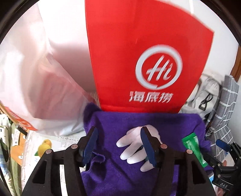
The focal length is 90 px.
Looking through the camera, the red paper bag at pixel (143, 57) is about 4.7 inches away.
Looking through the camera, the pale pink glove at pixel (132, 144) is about 6.6 inches away.
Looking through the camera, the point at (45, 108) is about 4.4 inches away.
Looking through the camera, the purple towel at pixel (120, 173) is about 6.2 inches away.
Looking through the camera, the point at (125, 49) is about 4.5 inches away.
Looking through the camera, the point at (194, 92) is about 8.1 inches away.
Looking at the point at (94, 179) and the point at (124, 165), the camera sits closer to the point at (94, 179).
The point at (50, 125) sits 5.4 inches from the camera.
